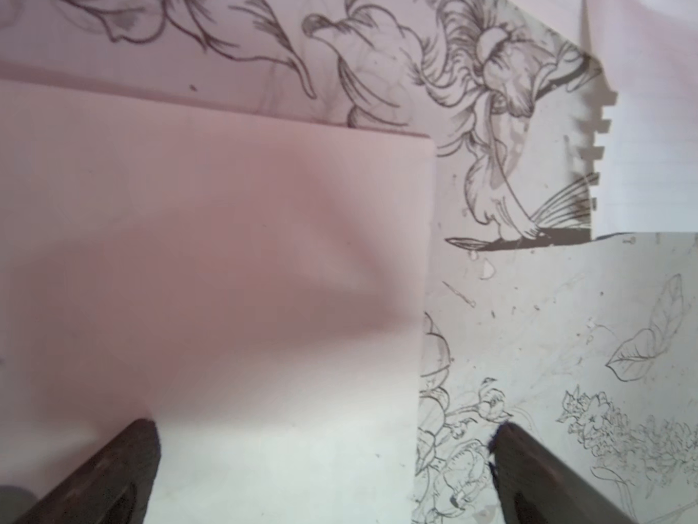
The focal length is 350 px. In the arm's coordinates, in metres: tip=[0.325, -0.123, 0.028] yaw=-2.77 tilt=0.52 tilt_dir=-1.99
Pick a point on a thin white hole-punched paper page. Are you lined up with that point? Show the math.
Thin white hole-punched paper page: at (118, 259)
Spot straight below the gripper: (306, 406)
Error right in the image ≈ -0.050 m
Error up in the image ≈ 0.048 m
Image right, in the arm's axes = (cos(yaw), sin(yaw)) = (cos(-2.77), sin(-2.77)) = (-0.932, -0.363)
Image up, in the arm's axes = (-sin(yaw), cos(yaw)) = (0.363, -0.932)
Move = error right * image right + error up * image up = -0.050 * (-0.932, -0.363) + 0.048 * (0.363, -0.932) = (0.064, -0.027) m
New position = tip + move = (0.325, -0.123) + (0.064, -0.027) = (0.389, -0.150) m
Length of the move = sqrt(0.064^2 + (-0.027)^2) = 0.069 m
Lined up (within 0.02 m)? 0.069 >= 0.02, so no
